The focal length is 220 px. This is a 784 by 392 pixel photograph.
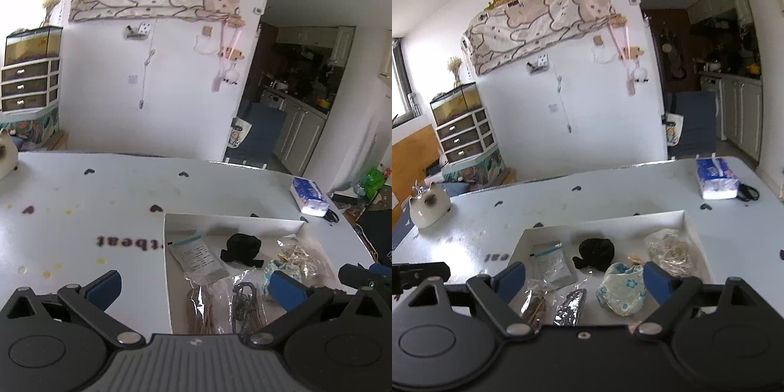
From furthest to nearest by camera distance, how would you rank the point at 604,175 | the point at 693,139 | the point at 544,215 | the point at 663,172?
the point at 693,139 → the point at 604,175 → the point at 663,172 → the point at 544,215

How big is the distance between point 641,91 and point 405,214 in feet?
5.310

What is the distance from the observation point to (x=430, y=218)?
661 millimetres

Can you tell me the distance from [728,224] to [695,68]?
3.401 m

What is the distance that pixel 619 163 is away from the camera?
1.534 m

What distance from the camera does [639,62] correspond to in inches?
45.18

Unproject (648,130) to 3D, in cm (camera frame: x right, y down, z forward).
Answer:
(39.7, -42.9, 139.4)

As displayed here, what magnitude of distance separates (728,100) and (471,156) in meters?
2.647

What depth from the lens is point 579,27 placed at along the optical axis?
104.0 centimetres

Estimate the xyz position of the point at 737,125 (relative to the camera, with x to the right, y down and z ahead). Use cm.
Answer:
(166.7, -81.1, 201.0)

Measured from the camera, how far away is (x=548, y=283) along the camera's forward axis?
365 millimetres

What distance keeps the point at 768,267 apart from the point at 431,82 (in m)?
2.056

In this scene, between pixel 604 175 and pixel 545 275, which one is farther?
pixel 604 175

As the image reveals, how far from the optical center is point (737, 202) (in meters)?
0.435

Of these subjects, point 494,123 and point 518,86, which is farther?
point 494,123

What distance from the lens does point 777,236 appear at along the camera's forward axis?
1.050 feet

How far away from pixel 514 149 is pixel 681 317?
5.375ft

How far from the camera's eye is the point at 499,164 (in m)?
1.541

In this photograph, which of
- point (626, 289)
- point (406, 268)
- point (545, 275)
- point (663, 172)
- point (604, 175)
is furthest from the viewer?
point (604, 175)

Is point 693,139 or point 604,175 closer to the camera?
point 604,175

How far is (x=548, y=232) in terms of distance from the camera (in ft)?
1.439

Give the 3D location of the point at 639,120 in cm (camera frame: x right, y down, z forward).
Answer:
(33.3, -48.8, 136.2)

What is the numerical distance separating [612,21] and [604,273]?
1309 mm
